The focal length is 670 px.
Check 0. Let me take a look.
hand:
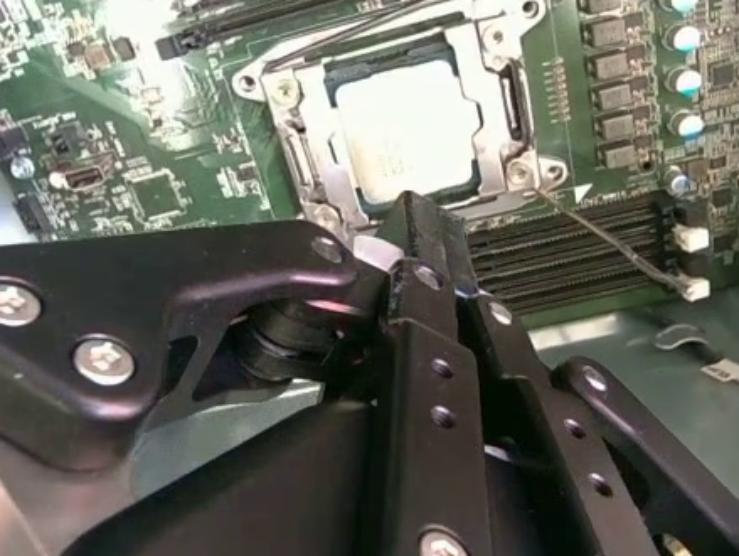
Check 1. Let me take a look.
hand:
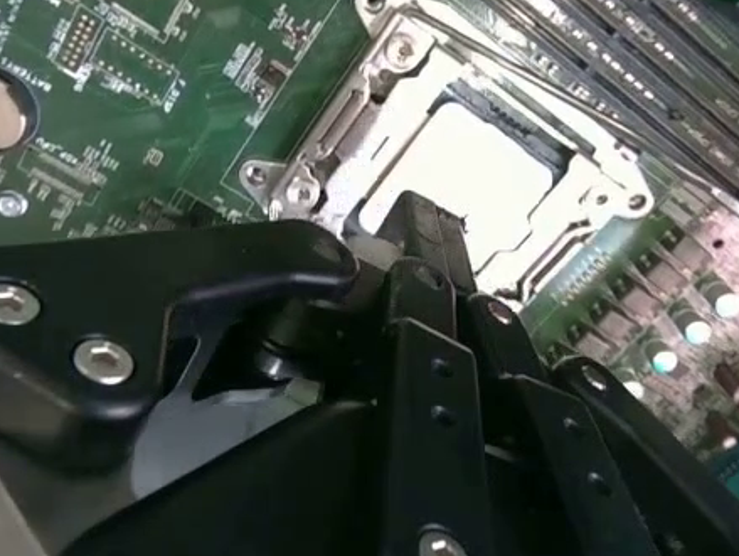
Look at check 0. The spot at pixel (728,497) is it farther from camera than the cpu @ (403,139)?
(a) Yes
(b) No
(b) No
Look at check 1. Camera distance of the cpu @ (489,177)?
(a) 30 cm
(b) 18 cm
(b) 18 cm
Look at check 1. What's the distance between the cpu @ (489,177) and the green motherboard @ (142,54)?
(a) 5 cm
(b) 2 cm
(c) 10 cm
(c) 10 cm
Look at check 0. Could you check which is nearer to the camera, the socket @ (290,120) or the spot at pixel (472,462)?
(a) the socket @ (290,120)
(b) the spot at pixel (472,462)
(b) the spot at pixel (472,462)
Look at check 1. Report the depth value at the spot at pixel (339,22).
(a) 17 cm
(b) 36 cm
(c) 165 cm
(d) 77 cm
(a) 17 cm
